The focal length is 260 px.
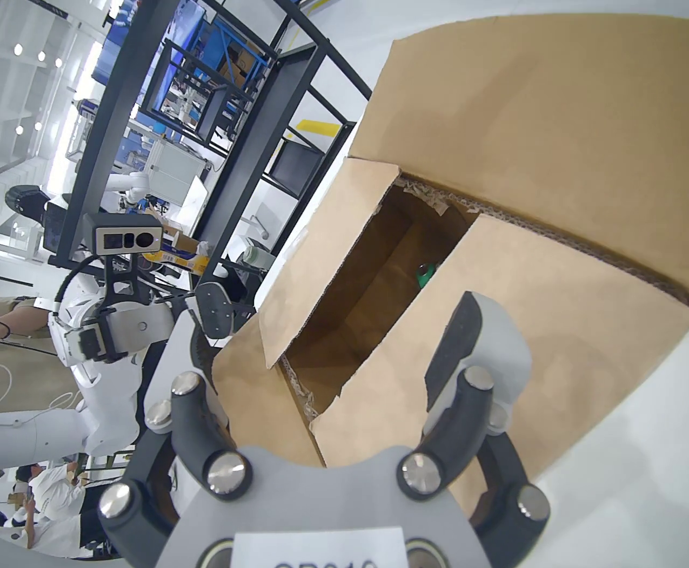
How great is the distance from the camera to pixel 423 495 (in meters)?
0.052

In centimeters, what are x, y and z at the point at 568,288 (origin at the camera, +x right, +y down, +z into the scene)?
(11.8, 0.3, 13.6)

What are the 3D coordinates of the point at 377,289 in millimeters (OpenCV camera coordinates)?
(50, 14, 418)

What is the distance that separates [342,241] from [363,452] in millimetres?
178

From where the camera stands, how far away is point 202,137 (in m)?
1.438

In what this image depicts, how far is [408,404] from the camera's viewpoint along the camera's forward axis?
0.182 m

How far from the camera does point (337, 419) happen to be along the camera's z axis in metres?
0.217

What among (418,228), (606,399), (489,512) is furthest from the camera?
(418,228)

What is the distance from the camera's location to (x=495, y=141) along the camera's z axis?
171 millimetres

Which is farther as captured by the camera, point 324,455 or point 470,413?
point 324,455

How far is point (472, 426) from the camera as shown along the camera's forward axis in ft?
0.208

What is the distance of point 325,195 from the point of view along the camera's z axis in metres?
0.312

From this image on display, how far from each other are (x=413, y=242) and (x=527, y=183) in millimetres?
238

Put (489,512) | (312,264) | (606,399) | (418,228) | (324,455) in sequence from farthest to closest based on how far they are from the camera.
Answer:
(418,228) → (312,264) → (324,455) → (606,399) → (489,512)

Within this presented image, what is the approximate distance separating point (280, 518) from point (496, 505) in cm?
5.3

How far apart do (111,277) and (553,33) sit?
1.384 ft

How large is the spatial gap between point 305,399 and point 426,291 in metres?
0.156

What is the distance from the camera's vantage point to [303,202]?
1.186 metres

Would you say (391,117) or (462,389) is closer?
(462,389)

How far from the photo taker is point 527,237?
0.512 ft

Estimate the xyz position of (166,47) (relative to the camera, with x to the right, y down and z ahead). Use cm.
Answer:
(-85.3, -113.5, 113.4)

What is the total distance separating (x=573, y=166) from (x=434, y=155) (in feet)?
0.318

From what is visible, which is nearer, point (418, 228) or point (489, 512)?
point (489, 512)
